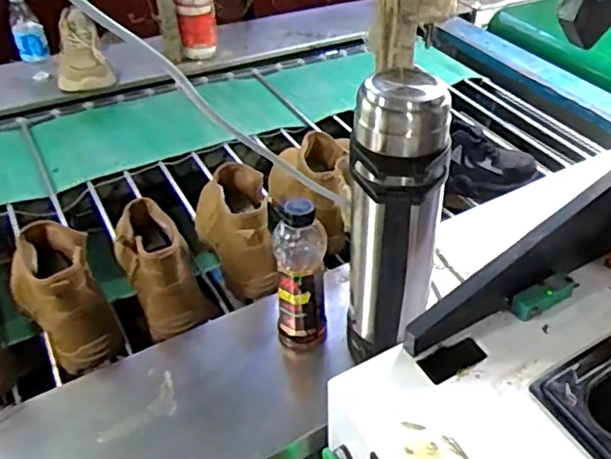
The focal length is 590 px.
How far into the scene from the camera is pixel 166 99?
4.510 ft

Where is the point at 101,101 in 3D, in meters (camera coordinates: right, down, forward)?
(-0.409, -0.263, 1.276)

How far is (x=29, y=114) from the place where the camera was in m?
1.188

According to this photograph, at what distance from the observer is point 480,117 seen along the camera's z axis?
155.9cm

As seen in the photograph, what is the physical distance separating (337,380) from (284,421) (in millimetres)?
151

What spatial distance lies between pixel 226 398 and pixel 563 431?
40.9 cm

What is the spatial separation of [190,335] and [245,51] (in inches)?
33.91

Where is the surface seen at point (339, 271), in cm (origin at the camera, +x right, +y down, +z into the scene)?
(5.6, 6.5, 92.1)

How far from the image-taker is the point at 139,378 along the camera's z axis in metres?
0.786

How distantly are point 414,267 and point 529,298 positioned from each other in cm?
14.1

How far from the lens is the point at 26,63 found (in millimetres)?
1236

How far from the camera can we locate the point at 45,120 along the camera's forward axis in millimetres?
1214

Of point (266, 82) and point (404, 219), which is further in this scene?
point (266, 82)

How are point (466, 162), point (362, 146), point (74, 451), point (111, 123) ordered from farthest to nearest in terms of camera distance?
point (111, 123) > point (466, 162) > point (74, 451) > point (362, 146)

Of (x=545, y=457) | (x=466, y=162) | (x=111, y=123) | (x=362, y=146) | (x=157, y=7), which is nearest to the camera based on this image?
(x=545, y=457)

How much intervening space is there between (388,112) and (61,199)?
74.9cm

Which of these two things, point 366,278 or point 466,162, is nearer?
point 366,278

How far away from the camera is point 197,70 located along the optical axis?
1412mm

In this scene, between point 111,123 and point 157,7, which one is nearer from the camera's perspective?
point 111,123

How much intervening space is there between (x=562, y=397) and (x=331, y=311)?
1.179ft

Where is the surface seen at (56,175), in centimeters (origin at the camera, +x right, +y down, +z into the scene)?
(-43.0, -9.7, 111.4)

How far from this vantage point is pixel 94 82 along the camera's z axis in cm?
123.6

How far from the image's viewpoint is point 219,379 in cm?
79.1
